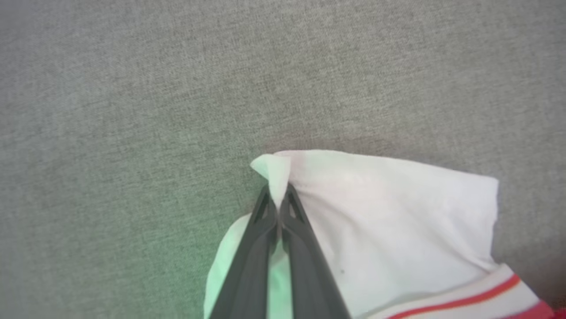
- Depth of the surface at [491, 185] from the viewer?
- Along the camera's viewing axis, the surface at [491, 185] is 0.107 meters out.
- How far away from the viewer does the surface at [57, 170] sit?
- The surface at [57, 170] has a depth from the camera of 0.115 meters.
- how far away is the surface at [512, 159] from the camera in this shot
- The surface at [512, 159] is at a depth of 0.107 meters.
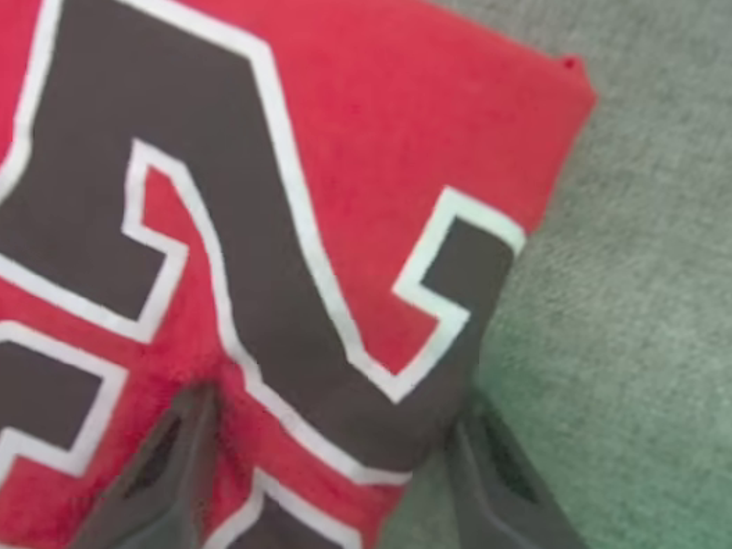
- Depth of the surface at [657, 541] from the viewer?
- Along the camera's viewing axis, the surface at [657, 541] is 0.085 meters out.
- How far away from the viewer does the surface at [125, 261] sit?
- The surface at [125, 261] has a depth from the camera of 0.091 meters.
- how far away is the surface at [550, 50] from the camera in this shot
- The surface at [550, 50] is at a depth of 0.093 meters.
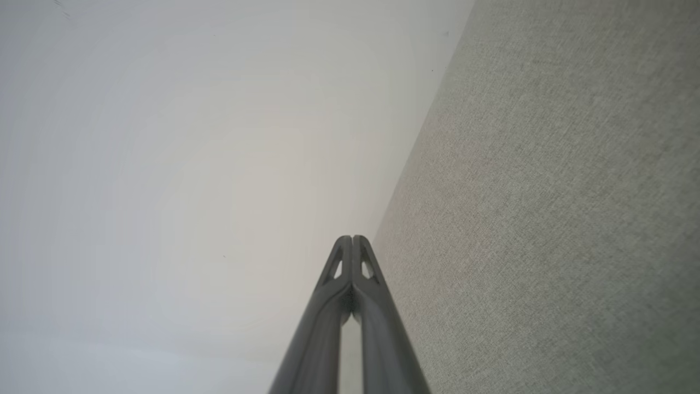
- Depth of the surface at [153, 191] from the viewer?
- Along the camera's viewing axis, the surface at [153, 191] is 0.531 meters out.
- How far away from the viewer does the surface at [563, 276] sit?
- The surface at [563, 276] has a depth from the camera of 0.141 meters.
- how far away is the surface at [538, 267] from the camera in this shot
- The surface at [538, 267] is at a depth of 0.155 meters.
